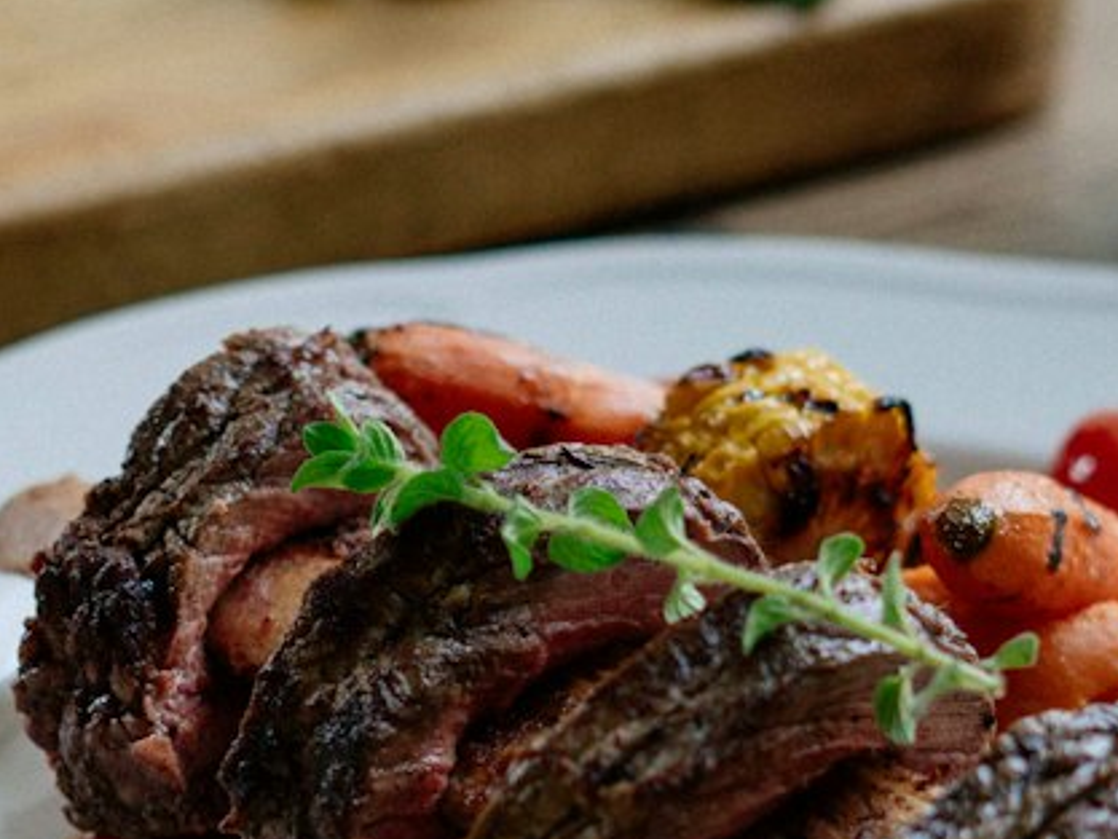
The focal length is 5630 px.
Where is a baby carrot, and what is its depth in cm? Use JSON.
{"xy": [1060, 561], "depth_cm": 73.1}
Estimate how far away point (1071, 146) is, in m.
0.980
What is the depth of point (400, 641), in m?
0.685
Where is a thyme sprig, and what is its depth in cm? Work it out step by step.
Pixel: (663, 545)
Edges: (309, 432), (1025, 666)
Apparent span = √((1025 − 309)² + (666 − 432)²) = 753 px
True span ≈ 8.8 cm
Depth = focal length × true span ÷ apparent span = 5630 × 8.8 ÷ 753 = 65.8 cm
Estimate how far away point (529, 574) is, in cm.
68.0
